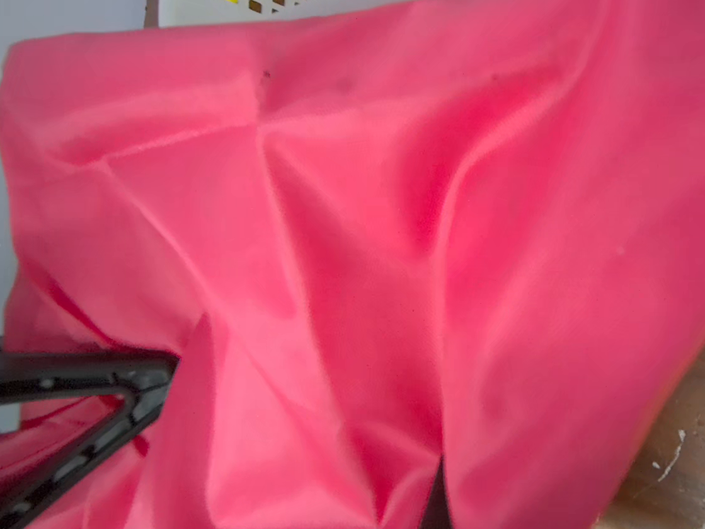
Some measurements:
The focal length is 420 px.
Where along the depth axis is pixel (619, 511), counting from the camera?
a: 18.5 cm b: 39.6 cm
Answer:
a
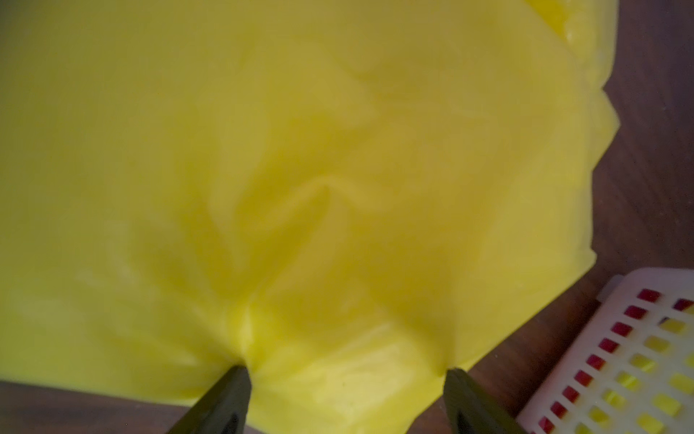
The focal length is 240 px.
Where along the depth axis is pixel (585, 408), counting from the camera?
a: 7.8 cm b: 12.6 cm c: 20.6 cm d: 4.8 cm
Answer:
b
